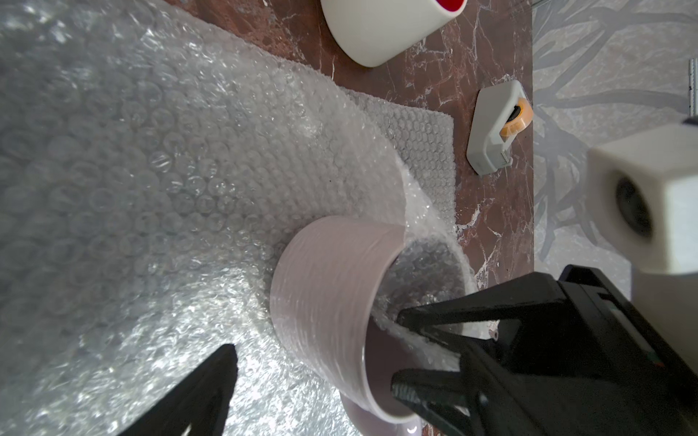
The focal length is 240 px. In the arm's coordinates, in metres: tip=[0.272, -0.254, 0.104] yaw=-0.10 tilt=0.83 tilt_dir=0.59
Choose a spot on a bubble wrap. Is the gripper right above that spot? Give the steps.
Bubble wrap: pixel (180, 146)
Spot straight below the gripper: (260, 298)
Gap right in the picture ≈ -0.046 m
Gap up in the picture ≈ 0.088 m
Picture right, in the arm's axes = (cos(yaw), sin(yaw)) = (cos(-0.10), sin(-0.10)) = (0.995, -0.100)
Picture up, in the arm's axes = (-sin(yaw), cos(yaw)) = (0.100, 0.995)
Move = gap right · picture right + gap up · picture up = -0.046 · (0.995, -0.100) + 0.088 · (0.100, 0.995) = (-0.037, 0.092) m
Target = tip + move = (0.272, -0.254) + (-0.037, 0.092) = (0.235, -0.162) m
Length of the move = √((-0.037)² + 0.092²) = 0.099 m
Lined up (within 0.02 m)? 0.099 ≥ 0.02, so no
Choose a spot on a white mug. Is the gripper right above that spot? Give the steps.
White mug: pixel (374, 28)
Spot straight below the gripper: (260, 298)
Gap right in the picture ≈ 0.064 m
Gap up in the picture ≈ 0.179 m
Picture right, in the arm's axes = (cos(yaw), sin(yaw)) = (cos(-0.10), sin(-0.10)) = (0.995, -0.100)
Picture up, in the arm's axes = (-sin(yaw), cos(yaw)) = (0.100, 0.995)
Move = gap right · picture right + gap up · picture up = 0.064 · (0.995, -0.100) + 0.179 · (0.100, 0.995) = (0.082, 0.172) m
Target = tip + move = (0.272, -0.254) + (0.082, 0.172) = (0.354, -0.082) m
Length of the move = √(0.082² + 0.172²) = 0.191 m
Lined up (within 0.02 m)? 0.191 ≥ 0.02, so no
